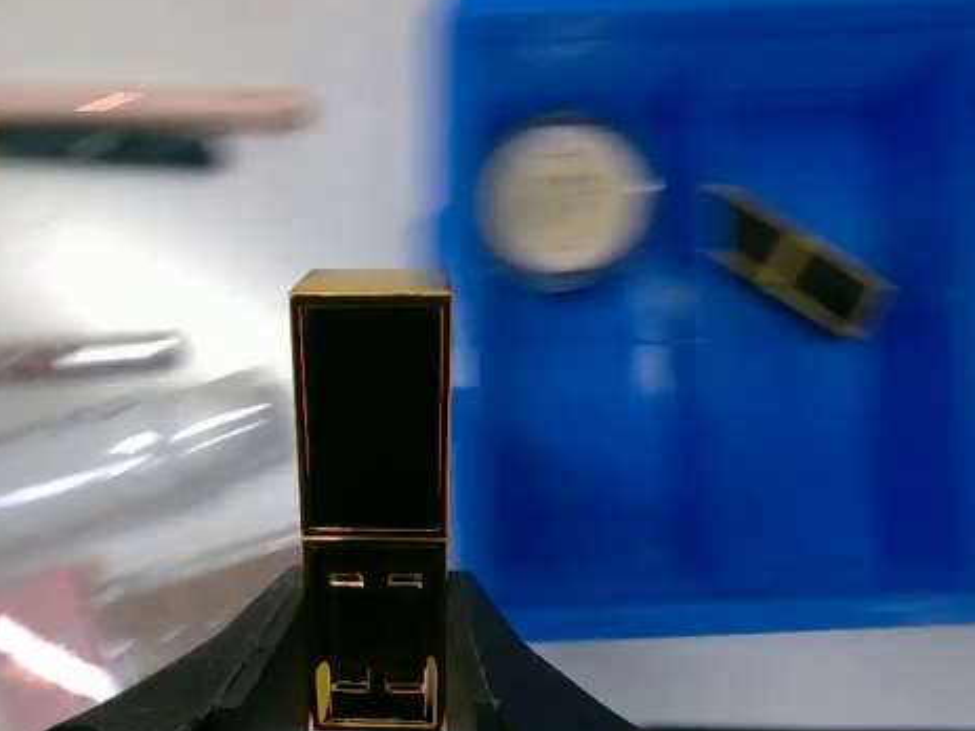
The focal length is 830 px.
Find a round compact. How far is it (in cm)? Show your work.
Pixel: (568, 192)
Edges: (570, 122), (570, 274)
Size in pixels = 274 − 122 = 152 px
True size ≈ 5.4 cm
Distance = focal length × true size ÷ size in pixels = 830 × 5.4 ÷ 152 = 29.5 cm
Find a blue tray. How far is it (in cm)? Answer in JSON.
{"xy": [683, 465], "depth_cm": 32.7}
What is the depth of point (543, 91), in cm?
28.5
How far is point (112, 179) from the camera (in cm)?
32.7
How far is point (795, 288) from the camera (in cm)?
30.6
